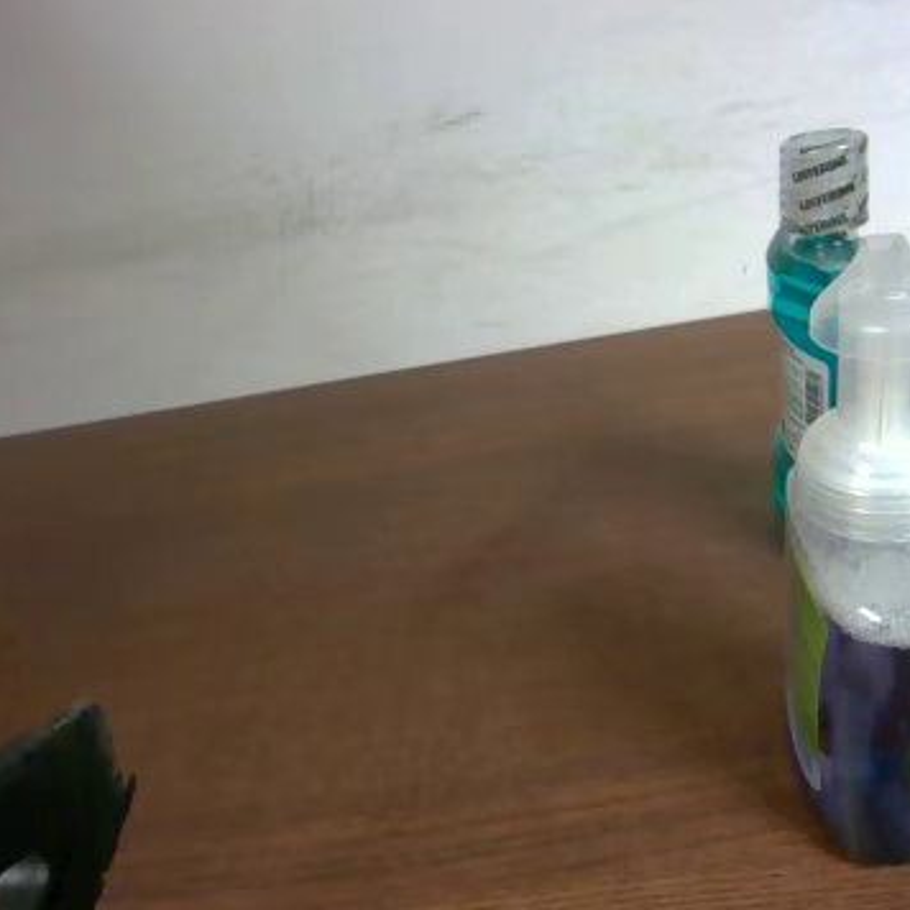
The teal mouthwash bottle at column 824, row 154 — depth?
0.310 m

Operator question: how far should I jog the arm left/right and up/down to center on the teal mouthwash bottle at column 824, row 154?
Right by 0.113 m; up by 0.036 m

